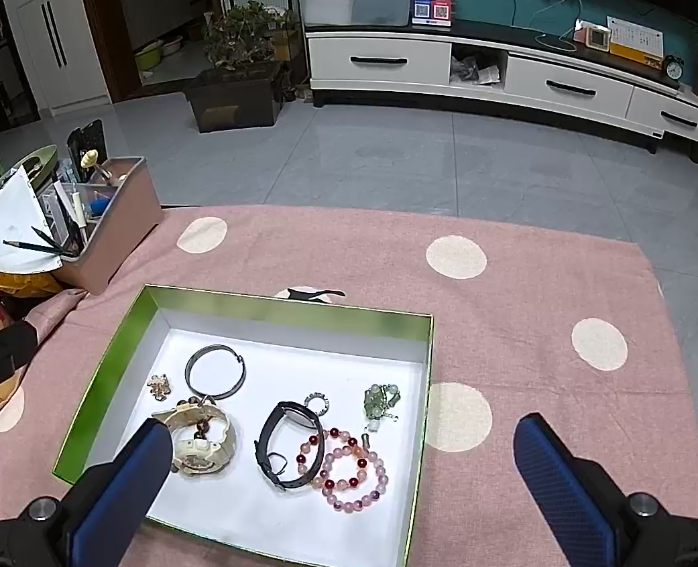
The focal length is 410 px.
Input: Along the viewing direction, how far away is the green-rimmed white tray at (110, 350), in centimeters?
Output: ~32 centimeters
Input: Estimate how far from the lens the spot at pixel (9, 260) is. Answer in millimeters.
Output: ~364 millimeters
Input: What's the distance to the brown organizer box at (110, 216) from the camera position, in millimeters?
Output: ~456 millimeters
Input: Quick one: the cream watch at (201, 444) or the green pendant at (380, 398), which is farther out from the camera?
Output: The green pendant
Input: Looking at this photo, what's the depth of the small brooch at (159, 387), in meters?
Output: ~0.37 meters
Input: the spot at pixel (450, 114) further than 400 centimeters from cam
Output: No
